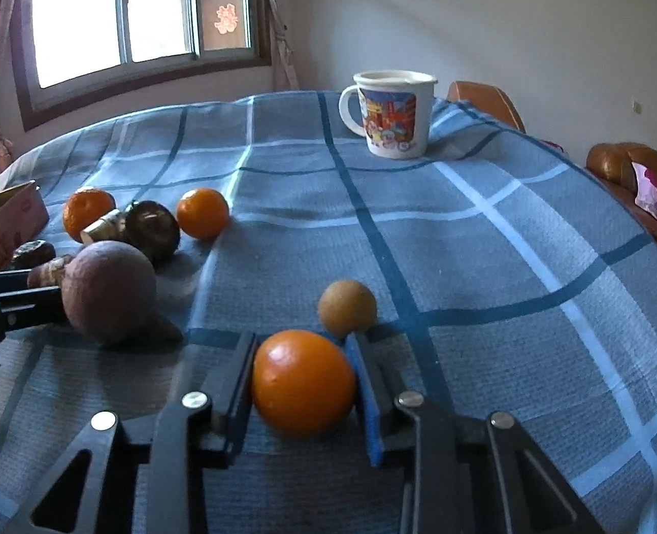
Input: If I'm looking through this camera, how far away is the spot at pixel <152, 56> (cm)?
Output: I'd say 121.8 cm.
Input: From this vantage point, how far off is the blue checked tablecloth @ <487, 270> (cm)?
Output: Its depth is about 17.5 cm.
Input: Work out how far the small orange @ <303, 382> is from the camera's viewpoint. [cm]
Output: I'd estimate 8.5 cm.
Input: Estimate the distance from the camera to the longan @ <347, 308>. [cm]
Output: The depth is 13.0 cm.
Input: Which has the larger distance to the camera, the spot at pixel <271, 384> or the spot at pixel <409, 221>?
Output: It would be the spot at pixel <409, 221>.
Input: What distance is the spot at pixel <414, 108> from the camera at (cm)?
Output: Around 29.7 cm.
